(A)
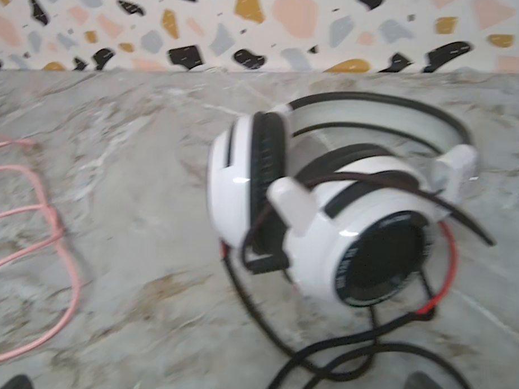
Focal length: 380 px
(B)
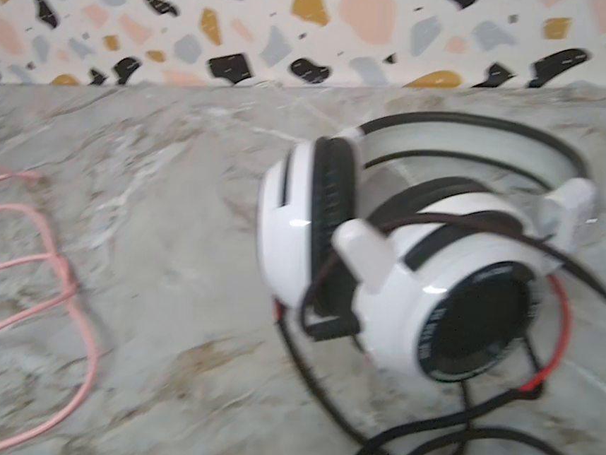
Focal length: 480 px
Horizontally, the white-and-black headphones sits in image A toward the right.
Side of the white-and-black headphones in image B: right.
